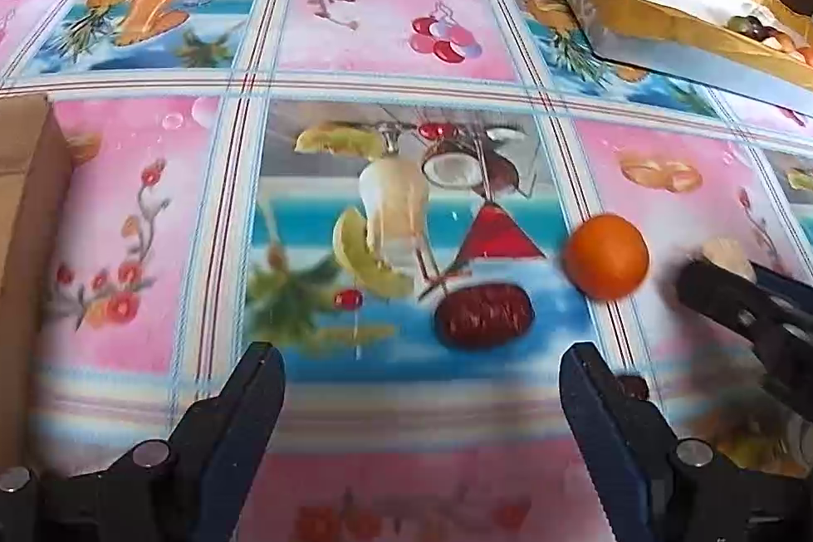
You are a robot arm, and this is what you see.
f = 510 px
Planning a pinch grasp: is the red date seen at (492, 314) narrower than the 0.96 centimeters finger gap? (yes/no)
No.

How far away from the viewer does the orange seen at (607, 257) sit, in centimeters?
16.8 centimeters.

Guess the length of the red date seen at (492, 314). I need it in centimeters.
3.2 centimeters.

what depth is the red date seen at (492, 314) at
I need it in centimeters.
15.6 centimeters.

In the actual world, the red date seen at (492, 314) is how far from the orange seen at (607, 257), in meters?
0.047 meters.

